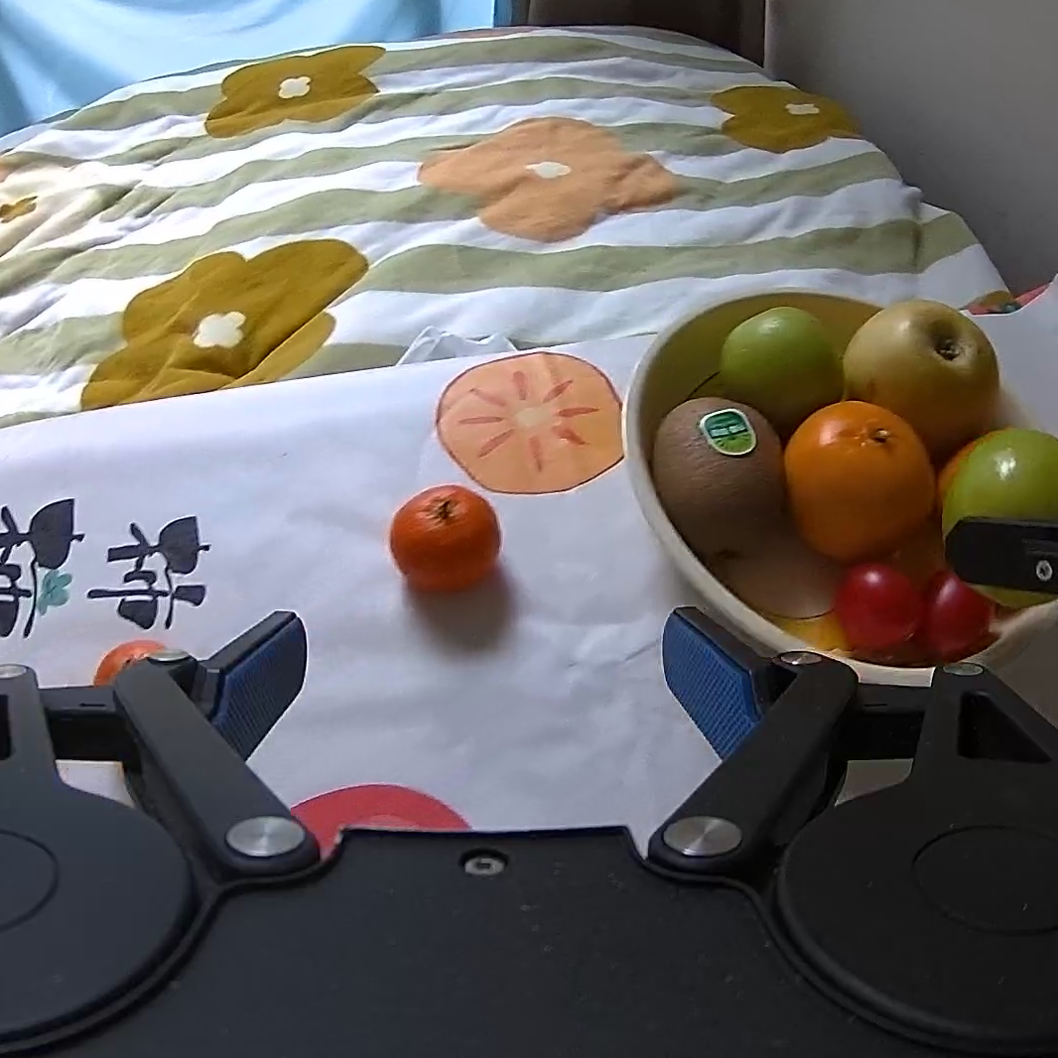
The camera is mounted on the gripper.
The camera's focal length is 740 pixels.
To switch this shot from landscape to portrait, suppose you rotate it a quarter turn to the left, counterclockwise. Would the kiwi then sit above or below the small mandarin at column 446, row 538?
Above.

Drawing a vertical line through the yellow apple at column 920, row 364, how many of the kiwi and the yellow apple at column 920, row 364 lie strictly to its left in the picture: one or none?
One.

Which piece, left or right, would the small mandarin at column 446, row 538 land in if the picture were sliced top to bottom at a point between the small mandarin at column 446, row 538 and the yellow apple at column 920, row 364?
Left.

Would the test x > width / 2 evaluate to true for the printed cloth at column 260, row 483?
No.

